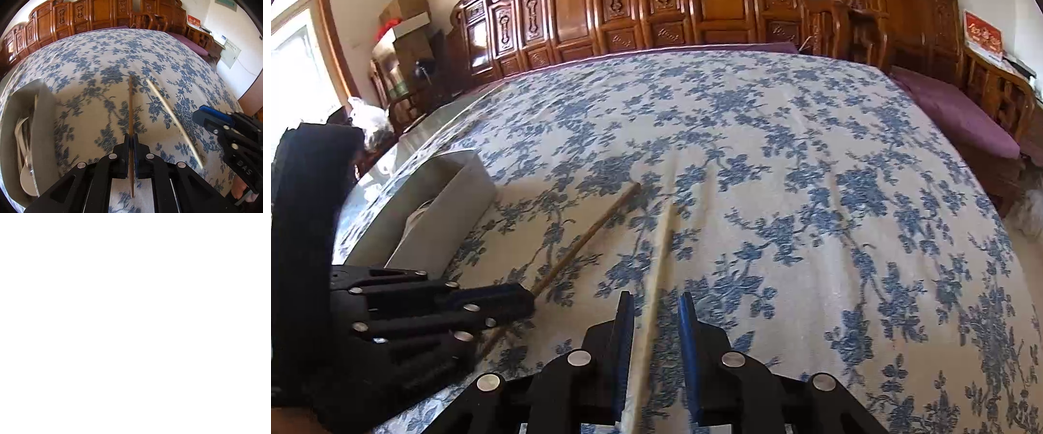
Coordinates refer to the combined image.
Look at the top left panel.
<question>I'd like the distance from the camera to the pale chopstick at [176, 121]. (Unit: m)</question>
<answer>It's roughly 0.156m from the lens.</answer>
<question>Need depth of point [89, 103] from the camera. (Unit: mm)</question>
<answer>161mm, roughly.</answer>
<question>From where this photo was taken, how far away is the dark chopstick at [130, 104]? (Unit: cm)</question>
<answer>The camera is 16.2cm from the dark chopstick at [130, 104].</answer>
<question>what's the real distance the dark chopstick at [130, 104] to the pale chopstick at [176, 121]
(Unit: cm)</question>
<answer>It comes to 8.1cm.</answer>
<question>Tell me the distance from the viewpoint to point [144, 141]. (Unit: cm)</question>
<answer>Its depth is about 13.6cm.</answer>
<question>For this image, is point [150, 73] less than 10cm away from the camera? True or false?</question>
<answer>False.</answer>
